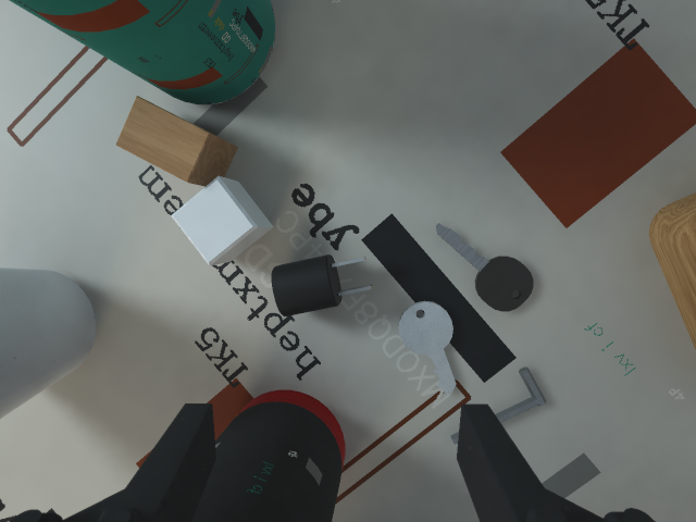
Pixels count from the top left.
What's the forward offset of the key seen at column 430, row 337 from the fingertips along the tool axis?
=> 85 millimeters or so.
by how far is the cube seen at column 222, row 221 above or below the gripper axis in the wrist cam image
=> Offset is 42 millimeters up.
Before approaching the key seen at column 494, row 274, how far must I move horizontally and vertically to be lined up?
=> Translate 70 millimeters right and 17 millimeters up.
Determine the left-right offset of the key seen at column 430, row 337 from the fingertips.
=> 42 millimeters right, more or less.
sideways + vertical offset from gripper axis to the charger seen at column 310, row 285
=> 11 millimeters left and 17 millimeters up to line up with the charger seen at column 310, row 285.
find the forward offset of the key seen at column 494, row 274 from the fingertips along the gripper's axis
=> About 87 millimeters along the axis.
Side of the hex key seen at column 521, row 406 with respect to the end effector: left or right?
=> Easy: right.
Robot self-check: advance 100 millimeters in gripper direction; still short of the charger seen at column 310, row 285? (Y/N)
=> N
